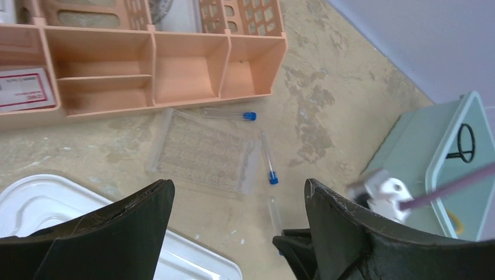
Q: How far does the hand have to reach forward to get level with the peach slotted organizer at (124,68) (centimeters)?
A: Moving straight along its axis, the tool tip reaches the level of the peach slotted organizer at (124,68) after 17.1 cm.
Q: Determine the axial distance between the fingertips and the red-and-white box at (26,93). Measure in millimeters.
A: In the gripper's forward direction, the gap from the tips to the red-and-white box at (26,93) measures 108 mm.
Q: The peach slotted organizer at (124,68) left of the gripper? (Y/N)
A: Y
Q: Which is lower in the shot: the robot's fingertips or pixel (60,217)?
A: Pixel (60,217) is lower in the shot.
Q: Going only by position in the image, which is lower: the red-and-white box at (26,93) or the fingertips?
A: In the image, the fingertips appear lower than the red-and-white box at (26,93).
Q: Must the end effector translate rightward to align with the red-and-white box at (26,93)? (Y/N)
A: N
